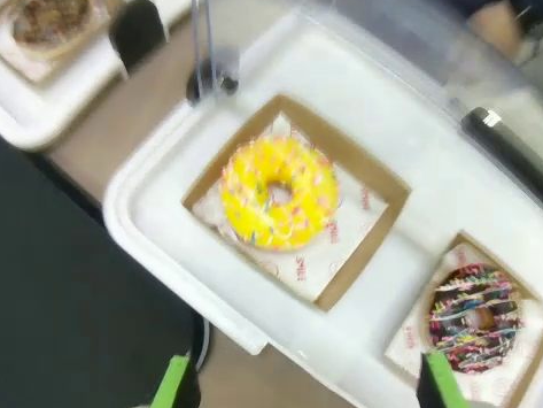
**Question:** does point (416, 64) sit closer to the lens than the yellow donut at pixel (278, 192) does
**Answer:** Yes

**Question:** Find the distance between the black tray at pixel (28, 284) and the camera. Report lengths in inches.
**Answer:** Estimated at 12.8 in.

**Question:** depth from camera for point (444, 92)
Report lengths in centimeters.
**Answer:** That's 19.0 cm.

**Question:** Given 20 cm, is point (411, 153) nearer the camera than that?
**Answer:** No

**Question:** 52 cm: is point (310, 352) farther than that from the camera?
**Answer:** No

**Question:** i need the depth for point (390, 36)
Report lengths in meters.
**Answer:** 0.201 m or so.

